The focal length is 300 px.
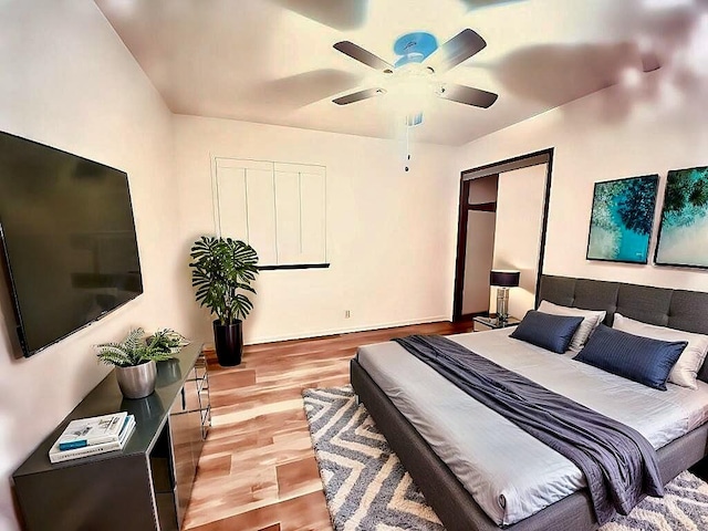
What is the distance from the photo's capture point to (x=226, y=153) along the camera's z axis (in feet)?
11.2

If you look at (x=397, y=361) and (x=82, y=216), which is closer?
(x=82, y=216)

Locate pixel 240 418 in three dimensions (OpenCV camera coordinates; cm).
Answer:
(-89, 121, 234)

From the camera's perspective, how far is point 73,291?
1.32m

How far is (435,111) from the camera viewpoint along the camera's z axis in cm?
306

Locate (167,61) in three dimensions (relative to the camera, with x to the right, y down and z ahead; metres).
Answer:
(-1.38, -1.51, 2.20)

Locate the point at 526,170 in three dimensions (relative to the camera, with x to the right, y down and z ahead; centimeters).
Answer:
(247, -136, 425)

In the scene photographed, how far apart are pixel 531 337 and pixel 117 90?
3579 millimetres

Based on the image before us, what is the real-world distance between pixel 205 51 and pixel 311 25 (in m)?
0.82

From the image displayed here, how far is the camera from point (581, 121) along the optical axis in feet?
9.00

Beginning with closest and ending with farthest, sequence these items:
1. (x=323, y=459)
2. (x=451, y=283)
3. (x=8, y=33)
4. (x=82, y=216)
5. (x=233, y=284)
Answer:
(x=8, y=33) → (x=82, y=216) → (x=323, y=459) → (x=233, y=284) → (x=451, y=283)

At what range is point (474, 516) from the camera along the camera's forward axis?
1.18 m

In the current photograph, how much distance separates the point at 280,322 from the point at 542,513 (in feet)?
10.6

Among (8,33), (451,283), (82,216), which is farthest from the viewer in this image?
(451,283)

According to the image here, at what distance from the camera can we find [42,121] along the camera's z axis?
1.25 m

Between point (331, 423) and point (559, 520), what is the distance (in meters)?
1.47

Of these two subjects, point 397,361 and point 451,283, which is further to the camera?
point 451,283

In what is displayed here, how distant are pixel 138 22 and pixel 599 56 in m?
3.02

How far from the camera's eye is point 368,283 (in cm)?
430

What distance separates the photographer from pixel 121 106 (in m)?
1.97

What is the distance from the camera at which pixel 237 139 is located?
3439mm

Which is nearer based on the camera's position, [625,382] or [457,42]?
[457,42]

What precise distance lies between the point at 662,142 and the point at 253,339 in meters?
4.34
